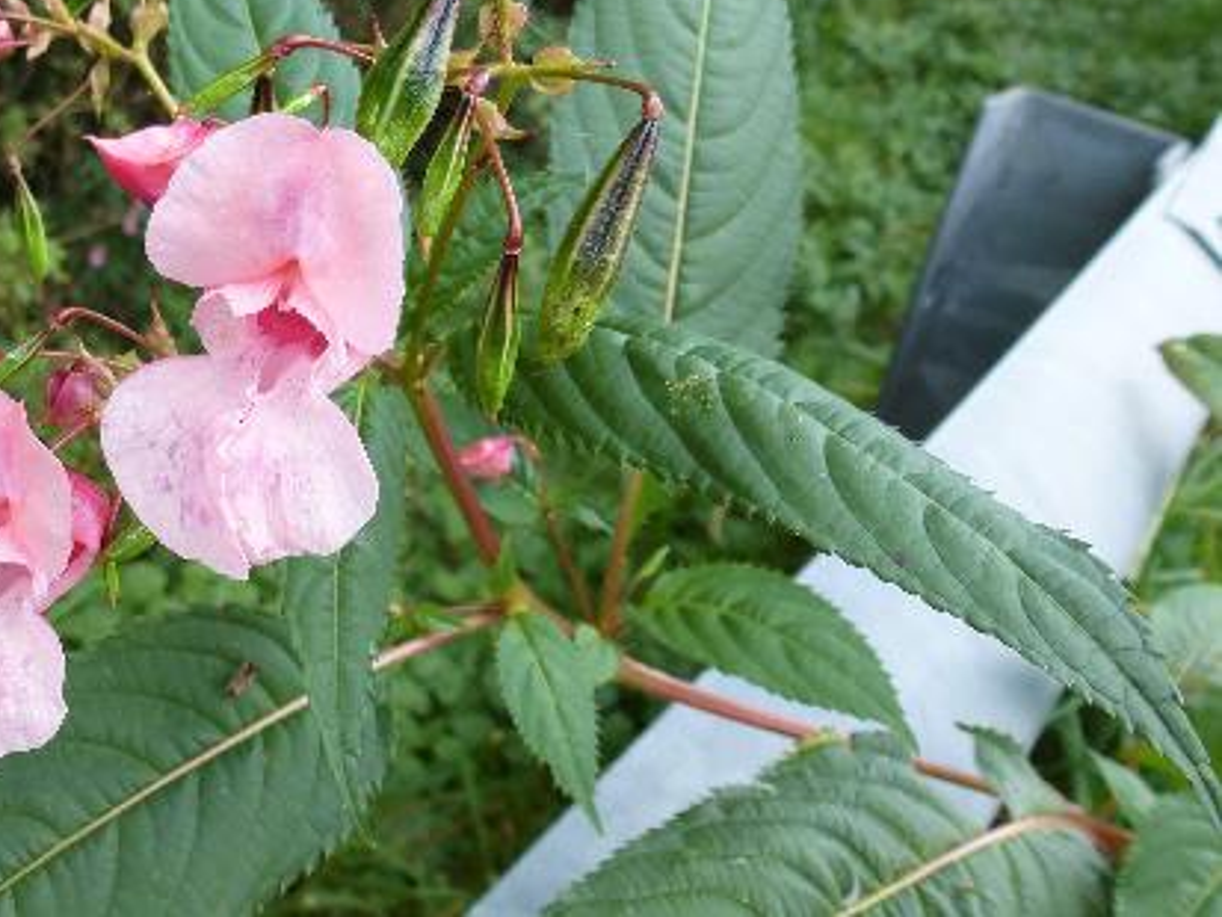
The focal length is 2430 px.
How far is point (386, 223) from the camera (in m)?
0.203
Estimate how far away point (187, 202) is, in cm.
20.3
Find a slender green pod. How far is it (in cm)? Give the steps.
Position in the image: (596, 241)
Opposite edges: (545, 362), (655, 96)
Size in the image = sqrt((655 - 545)^2 + (362 - 96)^2) = 288 px
Physical size: about 2.6 cm
Depth = focal length * physical size / size in the image = 2430 * 2.6 / 288 = 21.9 cm
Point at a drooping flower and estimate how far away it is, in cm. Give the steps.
Position in the image: (261, 347)
Opposite edges: (226, 572), (303, 122)
Size in the image = sqrt((303 - 226)^2 + (572 - 122)^2) = 457 px
Physical size: about 3.8 cm
Depth = focal length * physical size / size in the image = 2430 * 3.8 / 457 = 20.2 cm
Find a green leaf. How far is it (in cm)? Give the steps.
Position in the image: (350, 607)
Opposite edges: (350, 817), (377, 383)
Size in the image = sqrt((377 - 350)^2 + (817 - 383)^2) = 435 px
Physical size: about 4.2 cm
Depth = focal length * physical size / size in the image = 2430 * 4.2 / 435 = 23.5 cm
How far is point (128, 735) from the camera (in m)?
0.295
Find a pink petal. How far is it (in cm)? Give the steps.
Position in the image: (235, 465)
Opposite edges: (105, 415), (371, 513)
Size in the image = sqrt((371 - 105)^2 + (513 - 415)^2) = 283 px
Physical size: about 2.4 cm
Depth = focal length * physical size / size in the image = 2430 * 2.4 / 283 = 20.6 cm
